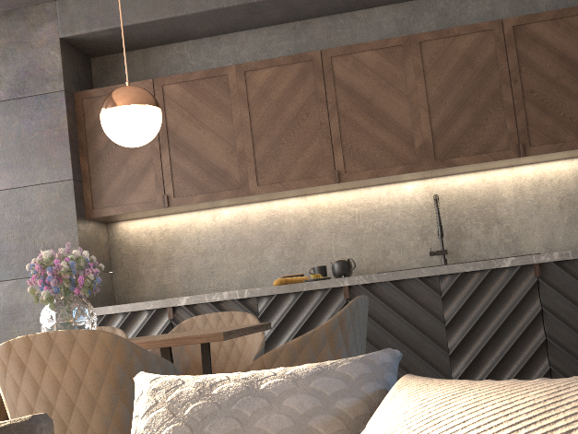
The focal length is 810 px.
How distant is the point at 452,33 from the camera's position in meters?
5.09

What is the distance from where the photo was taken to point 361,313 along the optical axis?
9.34 feet

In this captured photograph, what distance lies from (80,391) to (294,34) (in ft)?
12.6

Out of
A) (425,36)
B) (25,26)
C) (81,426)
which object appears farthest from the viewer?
(25,26)

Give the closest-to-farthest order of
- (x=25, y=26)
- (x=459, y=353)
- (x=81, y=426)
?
(x=81, y=426)
(x=459, y=353)
(x=25, y=26)

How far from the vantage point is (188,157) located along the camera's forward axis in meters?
5.33

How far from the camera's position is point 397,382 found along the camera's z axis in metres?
1.34

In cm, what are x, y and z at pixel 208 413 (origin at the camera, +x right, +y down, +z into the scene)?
(-14, 33, 137)

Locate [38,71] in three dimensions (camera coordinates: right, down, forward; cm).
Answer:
(-166, -96, 542)

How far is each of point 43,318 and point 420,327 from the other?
239cm

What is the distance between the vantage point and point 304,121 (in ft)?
17.1

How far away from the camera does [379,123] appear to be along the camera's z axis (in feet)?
16.8

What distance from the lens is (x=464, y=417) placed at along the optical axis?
1.08m

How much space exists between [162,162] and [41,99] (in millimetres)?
914

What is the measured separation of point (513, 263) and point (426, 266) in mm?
780

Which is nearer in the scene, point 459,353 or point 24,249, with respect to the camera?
point 459,353

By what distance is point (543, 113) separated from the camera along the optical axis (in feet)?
16.2

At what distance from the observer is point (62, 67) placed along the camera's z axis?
5395 mm

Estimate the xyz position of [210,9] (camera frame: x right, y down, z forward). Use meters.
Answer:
(-0.50, -1.32, 5.24)

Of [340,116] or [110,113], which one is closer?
[110,113]

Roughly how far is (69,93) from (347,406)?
4530mm

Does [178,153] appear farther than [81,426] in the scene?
Yes

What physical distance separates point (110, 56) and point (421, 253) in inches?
103
